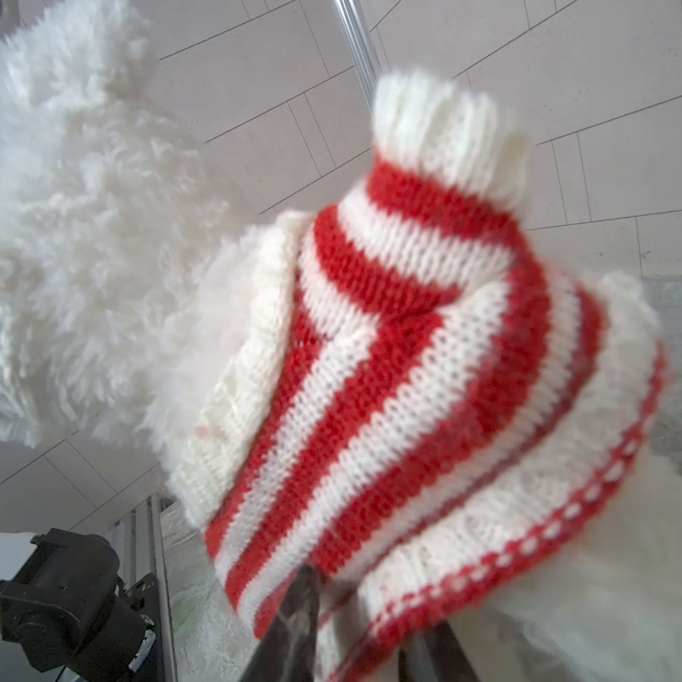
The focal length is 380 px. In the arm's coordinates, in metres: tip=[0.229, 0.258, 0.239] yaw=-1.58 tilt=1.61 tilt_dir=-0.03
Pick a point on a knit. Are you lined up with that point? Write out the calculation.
Knit: at (462, 377)
Spot straight below the gripper: (344, 587)
Error right in the picture ≈ 0.041 m
Error up in the picture ≈ -0.009 m (measured parallel to the ground, though from here the point appears above the landing spot)
Picture right, in the arm's axes = (cos(yaw), sin(yaw)) = (cos(-1.58), sin(-1.58)) = (-0.009, -1.000)
Picture up, in the arm's axes = (-sin(yaw), cos(yaw)) = (1.000, -0.009)
Move = error right × picture right + error up × picture up = 0.041 × (-0.009, -1.000) + (-0.009) × (1.000, -0.009) = (-0.009, -0.041) m
Goal = tip + move = (0.229, 0.258) + (-0.009, -0.041) = (0.220, 0.217) m
Distance to move = √((-0.009)² + (-0.041)²) = 0.042 m
Lined up (within 0.02 m)? 0.042 ≥ 0.02, so no
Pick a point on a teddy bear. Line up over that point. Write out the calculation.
Teddy bear: at (390, 394)
Spot straight below the gripper: (344, 587)
Error right in the picture ≈ 0.029 m
Error up in the picture ≈ -0.005 m (measured parallel to the ground, though from here the point appears above the landing spot)
Picture right, in the arm's axes = (cos(yaw), sin(yaw)) = (cos(-1.58), sin(-1.58)) = (-0.009, -1.000)
Picture up, in the arm's axes = (-sin(yaw), cos(yaw)) = (1.000, -0.009)
Move = error right × picture right + error up × picture up = 0.029 × (-0.009, -1.000) + (-0.005) × (1.000, -0.009) = (-0.005, -0.029) m
Goal = tip + move = (0.229, 0.258) + (-0.005, -0.029) = (0.224, 0.229) m
Distance to move = √((-0.005)² + (-0.029)²) = 0.029 m
Lined up already (within 0.02 m)? 0.029 ≥ 0.02, so no
